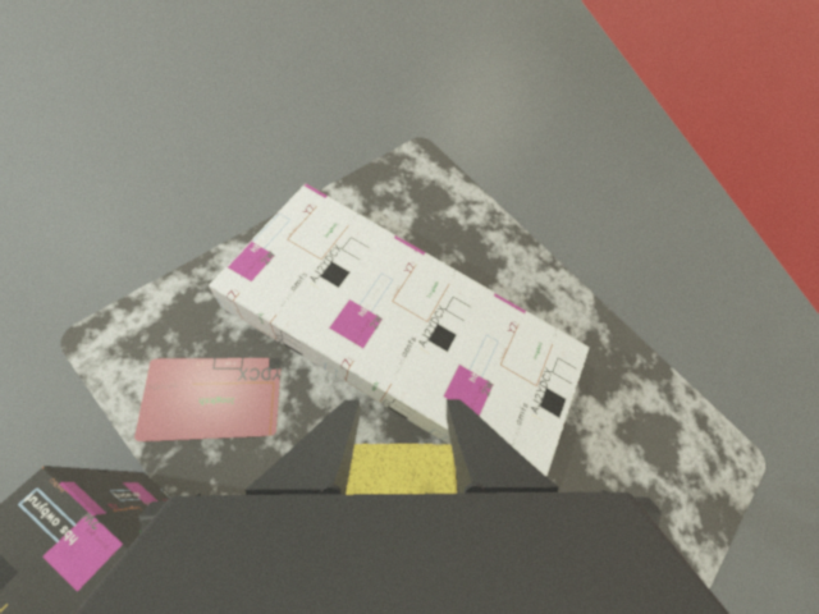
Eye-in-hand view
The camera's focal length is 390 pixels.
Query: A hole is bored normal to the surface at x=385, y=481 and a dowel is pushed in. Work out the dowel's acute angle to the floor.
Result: 90 deg.
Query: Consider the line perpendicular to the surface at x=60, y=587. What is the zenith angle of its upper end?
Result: 0 deg.
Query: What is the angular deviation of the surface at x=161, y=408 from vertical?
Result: 90 deg.
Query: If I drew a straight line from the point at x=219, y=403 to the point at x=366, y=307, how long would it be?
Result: 0.119 m.
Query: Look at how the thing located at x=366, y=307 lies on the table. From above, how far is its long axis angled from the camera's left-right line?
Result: 29 deg.
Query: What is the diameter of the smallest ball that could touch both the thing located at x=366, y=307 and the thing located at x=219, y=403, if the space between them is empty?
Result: 0.010 m.
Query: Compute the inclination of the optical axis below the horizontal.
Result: 63 deg.
